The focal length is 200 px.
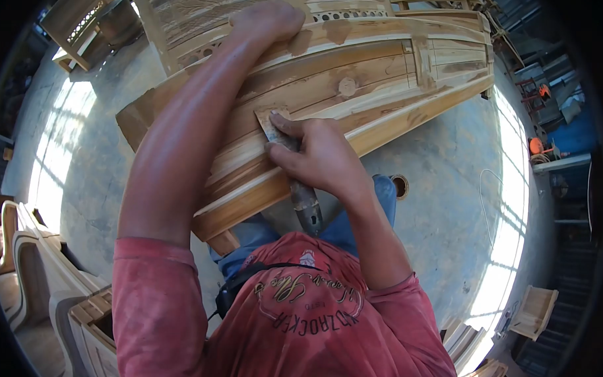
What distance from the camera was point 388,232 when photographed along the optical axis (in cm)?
25.6

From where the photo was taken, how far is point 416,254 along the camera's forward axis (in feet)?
2.940

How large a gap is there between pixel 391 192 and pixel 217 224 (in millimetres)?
486

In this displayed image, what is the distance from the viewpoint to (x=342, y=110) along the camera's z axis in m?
0.319

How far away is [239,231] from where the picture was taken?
50.2 centimetres

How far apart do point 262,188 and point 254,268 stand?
238 mm

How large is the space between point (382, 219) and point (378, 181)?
36.1cm

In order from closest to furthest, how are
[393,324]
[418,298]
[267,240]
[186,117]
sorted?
[186,117] → [393,324] → [418,298] → [267,240]

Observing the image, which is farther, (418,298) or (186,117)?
(418,298)

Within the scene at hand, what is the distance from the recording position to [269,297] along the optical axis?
28.3 cm

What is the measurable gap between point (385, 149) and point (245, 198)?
31.34 inches

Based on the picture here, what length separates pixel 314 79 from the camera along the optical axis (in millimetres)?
276

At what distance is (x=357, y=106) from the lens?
1.080ft

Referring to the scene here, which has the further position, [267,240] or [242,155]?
[267,240]

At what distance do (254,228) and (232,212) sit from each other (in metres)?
0.220

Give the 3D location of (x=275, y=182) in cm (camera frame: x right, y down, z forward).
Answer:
(-4.1, -1.0, 32.4)

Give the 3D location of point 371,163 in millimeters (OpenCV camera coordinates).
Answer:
(312, -115, 871)

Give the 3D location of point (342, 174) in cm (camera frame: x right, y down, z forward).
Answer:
(4.3, -1.4, 21.1)

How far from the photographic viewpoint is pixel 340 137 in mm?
220

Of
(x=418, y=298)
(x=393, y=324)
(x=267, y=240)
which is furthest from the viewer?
(x=267, y=240)

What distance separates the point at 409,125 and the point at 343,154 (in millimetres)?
277

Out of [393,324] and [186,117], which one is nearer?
[186,117]

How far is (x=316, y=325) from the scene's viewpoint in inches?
9.02
